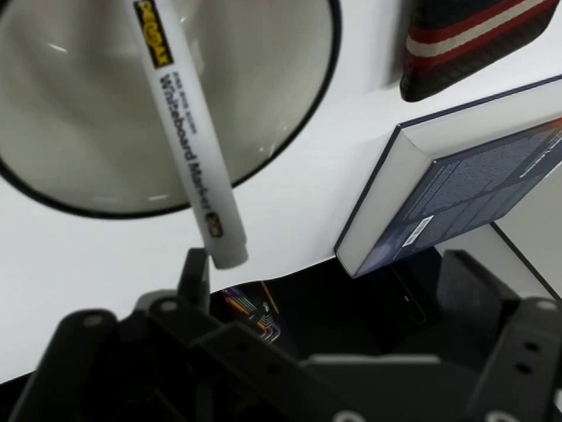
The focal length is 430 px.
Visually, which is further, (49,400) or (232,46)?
(232,46)

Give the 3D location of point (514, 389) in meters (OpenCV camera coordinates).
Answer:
(0.042, 0.032, 0.081)

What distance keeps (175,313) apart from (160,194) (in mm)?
48

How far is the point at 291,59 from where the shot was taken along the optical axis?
132 millimetres

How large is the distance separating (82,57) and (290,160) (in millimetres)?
182

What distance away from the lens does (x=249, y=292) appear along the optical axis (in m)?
0.78

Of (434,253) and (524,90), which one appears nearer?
(524,90)

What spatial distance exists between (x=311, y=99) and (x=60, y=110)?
0.08m

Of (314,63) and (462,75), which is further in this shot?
(462,75)

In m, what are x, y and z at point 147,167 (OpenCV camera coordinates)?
(-0.046, -0.015, 0.145)

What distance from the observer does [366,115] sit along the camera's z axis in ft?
1.05

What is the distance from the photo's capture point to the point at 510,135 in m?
0.37

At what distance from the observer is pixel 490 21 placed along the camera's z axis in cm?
25.6

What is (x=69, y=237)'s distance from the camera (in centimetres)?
27.0

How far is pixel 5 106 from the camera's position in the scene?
9.5cm

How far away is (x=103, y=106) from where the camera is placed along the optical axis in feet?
0.50

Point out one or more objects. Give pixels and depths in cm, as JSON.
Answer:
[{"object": "marker", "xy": [188, 135], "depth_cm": 12.5}]
